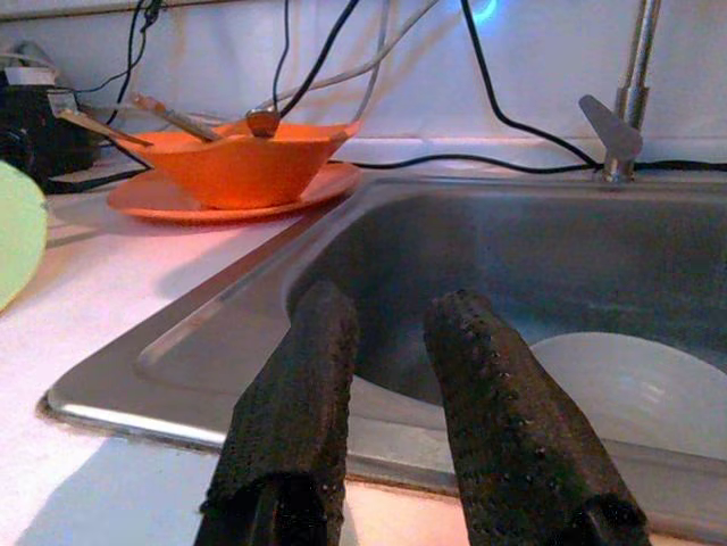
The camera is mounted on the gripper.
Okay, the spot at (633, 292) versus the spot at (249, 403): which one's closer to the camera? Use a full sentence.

For the spot at (633, 292) versus the spot at (249, 403), closer to the camera is the spot at (249, 403).

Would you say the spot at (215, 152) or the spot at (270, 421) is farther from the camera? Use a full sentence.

Between the spot at (215, 152) and the spot at (270, 421), the more distant from the lens is the spot at (215, 152).

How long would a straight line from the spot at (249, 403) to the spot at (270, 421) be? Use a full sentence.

In the real scene, the spot at (249, 403) and the spot at (270, 421) are separated by 0.7 centimetres, point to point.

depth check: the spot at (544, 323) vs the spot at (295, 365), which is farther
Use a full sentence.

Comparing how far the spot at (544, 323) and the spot at (295, 365) are from the camera, the farther is the spot at (544, 323).

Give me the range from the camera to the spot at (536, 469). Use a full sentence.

The range from the camera to the spot at (536, 469) is 5.9 centimetres.

